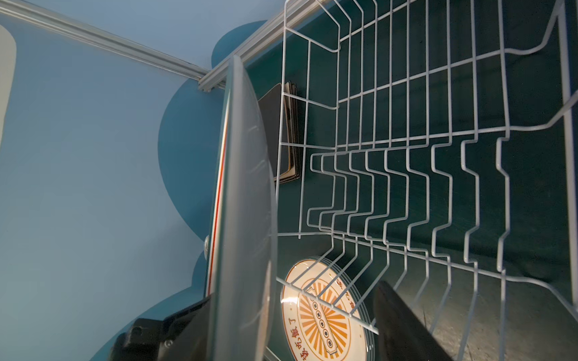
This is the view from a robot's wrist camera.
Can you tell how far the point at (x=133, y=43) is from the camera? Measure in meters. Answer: 0.659
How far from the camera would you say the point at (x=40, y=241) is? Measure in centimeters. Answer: 59.6
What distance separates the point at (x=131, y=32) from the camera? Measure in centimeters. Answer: 62.1
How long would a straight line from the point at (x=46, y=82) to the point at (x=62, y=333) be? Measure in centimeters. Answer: 59.5
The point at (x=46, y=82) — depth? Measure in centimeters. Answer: 58.3
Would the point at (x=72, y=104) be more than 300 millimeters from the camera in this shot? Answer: yes
